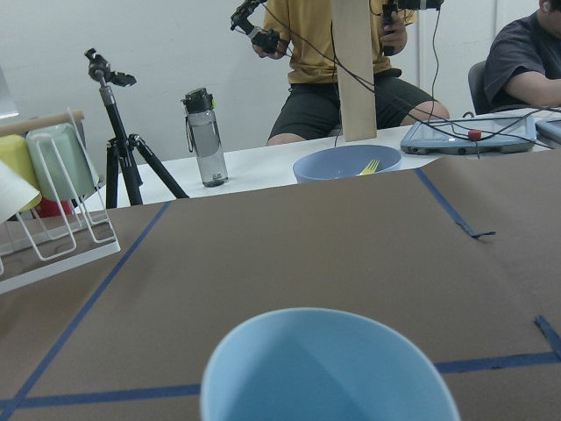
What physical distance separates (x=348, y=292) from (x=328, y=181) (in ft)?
0.966

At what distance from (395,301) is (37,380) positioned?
30.6cm

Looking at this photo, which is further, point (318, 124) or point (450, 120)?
point (318, 124)

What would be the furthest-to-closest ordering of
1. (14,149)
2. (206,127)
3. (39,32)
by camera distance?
(39,32), (206,127), (14,149)

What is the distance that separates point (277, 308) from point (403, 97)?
1.200 m

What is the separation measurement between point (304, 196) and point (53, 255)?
1.141ft

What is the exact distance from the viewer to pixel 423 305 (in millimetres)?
340

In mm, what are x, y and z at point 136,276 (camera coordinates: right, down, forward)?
(-165, 73, 465)

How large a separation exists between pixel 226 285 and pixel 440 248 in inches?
8.72

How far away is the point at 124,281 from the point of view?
1.512ft

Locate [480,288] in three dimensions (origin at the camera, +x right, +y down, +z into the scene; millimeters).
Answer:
(171, 65, 348)

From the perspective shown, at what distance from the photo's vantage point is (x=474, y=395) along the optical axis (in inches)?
10.06

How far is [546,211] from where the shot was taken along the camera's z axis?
446mm

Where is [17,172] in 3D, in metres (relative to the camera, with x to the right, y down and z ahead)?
(-0.321, -0.049, 0.497)

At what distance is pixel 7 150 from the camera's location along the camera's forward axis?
1.596 ft

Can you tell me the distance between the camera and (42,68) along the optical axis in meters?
2.358

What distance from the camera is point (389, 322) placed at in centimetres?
32.9

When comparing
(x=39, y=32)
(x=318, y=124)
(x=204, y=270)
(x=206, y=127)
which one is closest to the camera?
(x=204, y=270)

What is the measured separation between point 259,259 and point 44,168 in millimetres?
288

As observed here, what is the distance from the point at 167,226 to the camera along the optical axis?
0.584 metres

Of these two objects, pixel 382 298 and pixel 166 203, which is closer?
pixel 382 298

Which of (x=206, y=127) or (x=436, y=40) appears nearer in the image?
(x=206, y=127)

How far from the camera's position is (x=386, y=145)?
3.691 feet
